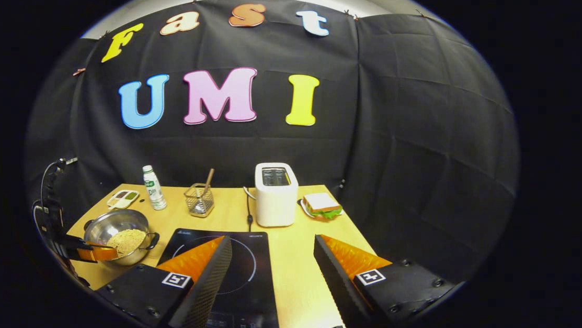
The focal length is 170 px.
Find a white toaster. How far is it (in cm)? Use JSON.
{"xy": [271, 188], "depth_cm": 48.4}
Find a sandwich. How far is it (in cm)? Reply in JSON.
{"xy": [322, 208], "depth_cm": 55.1}
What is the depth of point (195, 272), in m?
0.078
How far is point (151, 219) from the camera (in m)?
0.510
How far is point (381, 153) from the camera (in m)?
0.858
